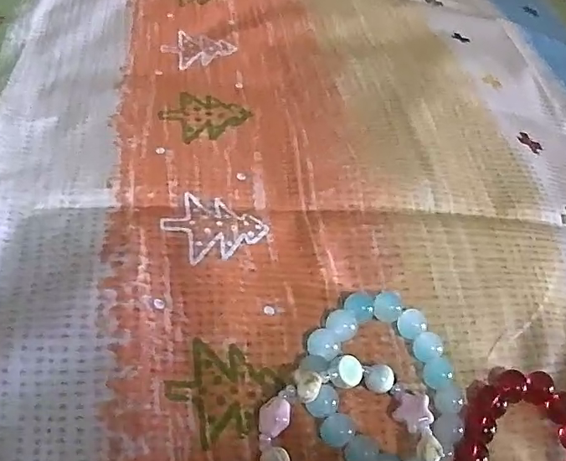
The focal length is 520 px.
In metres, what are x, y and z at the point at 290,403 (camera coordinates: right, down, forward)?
(0.003, 0.056, 0.162)

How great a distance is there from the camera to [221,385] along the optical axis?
0.16m

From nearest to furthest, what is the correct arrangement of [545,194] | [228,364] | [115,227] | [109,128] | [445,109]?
1. [228,364]
2. [115,227]
3. [109,128]
4. [545,194]
5. [445,109]

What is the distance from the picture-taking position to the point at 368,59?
0.993ft

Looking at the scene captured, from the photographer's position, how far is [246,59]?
0.28 m

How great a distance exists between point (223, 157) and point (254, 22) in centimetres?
12.7

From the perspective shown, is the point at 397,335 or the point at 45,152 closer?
the point at 397,335

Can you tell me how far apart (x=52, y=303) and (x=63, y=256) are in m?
0.02

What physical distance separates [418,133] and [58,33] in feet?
0.69

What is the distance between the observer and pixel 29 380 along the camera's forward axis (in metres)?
0.15

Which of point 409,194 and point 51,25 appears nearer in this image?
point 409,194

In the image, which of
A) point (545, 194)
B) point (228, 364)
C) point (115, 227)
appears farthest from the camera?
point (545, 194)

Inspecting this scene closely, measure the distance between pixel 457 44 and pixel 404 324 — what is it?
248 millimetres

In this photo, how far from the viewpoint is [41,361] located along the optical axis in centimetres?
15.1

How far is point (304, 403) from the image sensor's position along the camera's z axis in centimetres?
16.3

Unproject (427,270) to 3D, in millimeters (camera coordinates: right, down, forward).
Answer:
(60, 15, 210)

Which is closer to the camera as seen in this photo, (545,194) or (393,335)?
(393,335)

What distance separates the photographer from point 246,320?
17.9 cm

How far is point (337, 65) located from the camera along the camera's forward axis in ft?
0.95

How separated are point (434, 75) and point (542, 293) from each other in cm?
15.6

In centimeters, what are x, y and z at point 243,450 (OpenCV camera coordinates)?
(-1.2, 6.8, 14.9)

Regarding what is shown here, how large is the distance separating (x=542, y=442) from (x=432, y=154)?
0.15 meters

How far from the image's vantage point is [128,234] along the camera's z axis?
19.1 centimetres
